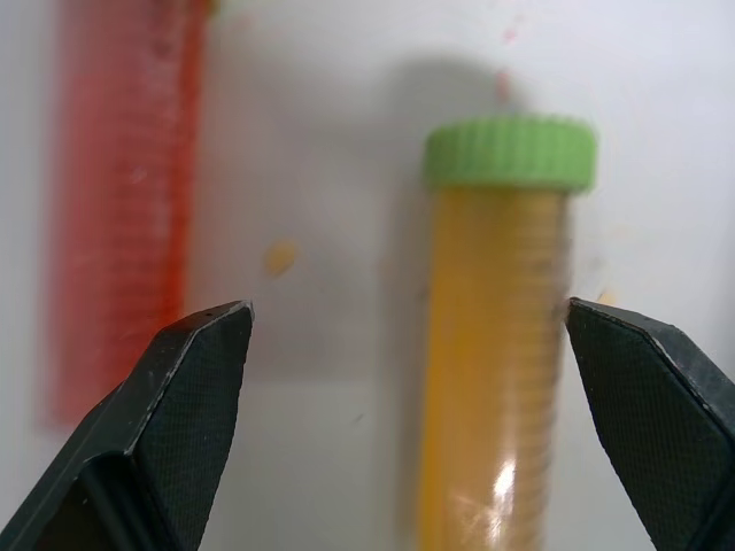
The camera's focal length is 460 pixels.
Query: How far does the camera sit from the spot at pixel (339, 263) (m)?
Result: About 0.112 m.
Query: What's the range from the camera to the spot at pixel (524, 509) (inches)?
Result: Roughly 3.9 in.
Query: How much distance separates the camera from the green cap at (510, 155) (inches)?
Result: Its depth is about 3.4 in.
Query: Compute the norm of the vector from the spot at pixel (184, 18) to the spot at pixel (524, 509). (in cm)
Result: It's about 13.4 cm.
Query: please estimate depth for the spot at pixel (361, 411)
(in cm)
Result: 11.4 cm from the camera.
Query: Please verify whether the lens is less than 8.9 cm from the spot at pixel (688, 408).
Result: yes
